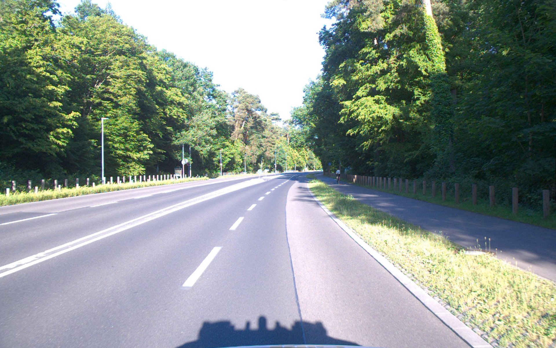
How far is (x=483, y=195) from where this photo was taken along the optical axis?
18.8 meters

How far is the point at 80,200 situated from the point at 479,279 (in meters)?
18.9

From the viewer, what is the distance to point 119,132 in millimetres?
51533

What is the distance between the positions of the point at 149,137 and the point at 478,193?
51.9 metres

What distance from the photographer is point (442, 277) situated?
6713mm

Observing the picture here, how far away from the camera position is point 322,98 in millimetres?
53824

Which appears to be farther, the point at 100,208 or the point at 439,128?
the point at 439,128

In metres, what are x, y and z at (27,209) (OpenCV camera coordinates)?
(-8.89, 1.26, 16.29)

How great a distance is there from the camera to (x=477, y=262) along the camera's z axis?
7.46 meters

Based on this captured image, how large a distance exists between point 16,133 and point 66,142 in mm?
3121

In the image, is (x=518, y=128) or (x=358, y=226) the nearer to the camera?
(x=358, y=226)

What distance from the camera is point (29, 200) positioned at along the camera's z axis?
785 inches

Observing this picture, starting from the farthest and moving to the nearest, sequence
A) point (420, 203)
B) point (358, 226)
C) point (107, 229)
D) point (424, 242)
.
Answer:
1. point (420, 203)
2. point (358, 226)
3. point (107, 229)
4. point (424, 242)

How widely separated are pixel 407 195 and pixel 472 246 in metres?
16.5

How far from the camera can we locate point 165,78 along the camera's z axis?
61527 mm

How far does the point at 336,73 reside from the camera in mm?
44144

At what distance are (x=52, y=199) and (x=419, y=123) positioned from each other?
25.1 meters

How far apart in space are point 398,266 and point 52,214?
11697 millimetres

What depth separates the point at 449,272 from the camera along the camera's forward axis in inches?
272

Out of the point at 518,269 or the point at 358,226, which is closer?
the point at 518,269

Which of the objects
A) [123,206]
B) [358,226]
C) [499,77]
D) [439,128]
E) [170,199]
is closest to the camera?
[358,226]

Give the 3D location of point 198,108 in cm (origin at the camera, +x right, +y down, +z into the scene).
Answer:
(-1319, -935, 7347)

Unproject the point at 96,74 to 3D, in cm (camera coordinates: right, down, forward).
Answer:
(-1883, -936, 4734)
